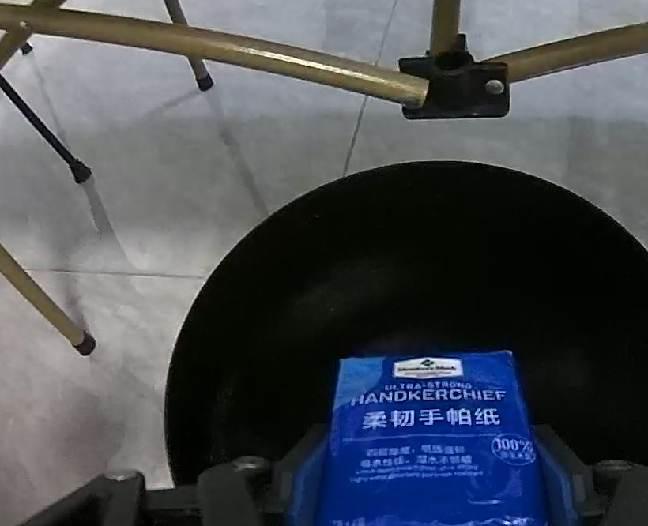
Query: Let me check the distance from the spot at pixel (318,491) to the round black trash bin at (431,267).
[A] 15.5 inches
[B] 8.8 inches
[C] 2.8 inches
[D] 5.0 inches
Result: B
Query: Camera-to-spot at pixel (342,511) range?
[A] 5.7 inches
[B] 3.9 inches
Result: B
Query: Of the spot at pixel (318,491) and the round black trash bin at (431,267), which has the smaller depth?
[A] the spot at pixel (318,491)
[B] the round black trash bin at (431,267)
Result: A
